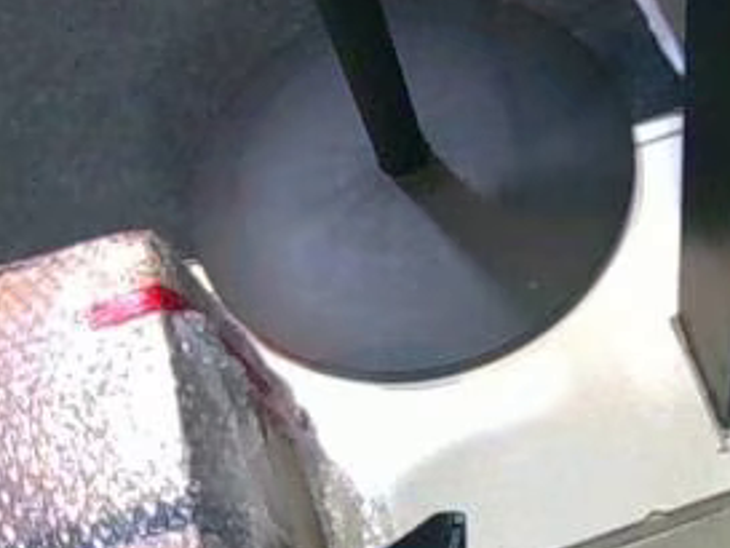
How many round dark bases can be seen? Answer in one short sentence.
There is one round dark base.
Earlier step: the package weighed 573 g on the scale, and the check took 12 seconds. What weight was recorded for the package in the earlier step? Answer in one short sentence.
The recorded weight was 573 g.
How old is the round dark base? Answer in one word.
Unknown
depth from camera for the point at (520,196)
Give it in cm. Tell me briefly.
From where the picture was taken, the point at (520,196) is about 81.0cm away.
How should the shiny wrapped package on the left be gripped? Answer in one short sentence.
Grip it gently but firmly on its sides, since the loose wrapping could slip or tear.
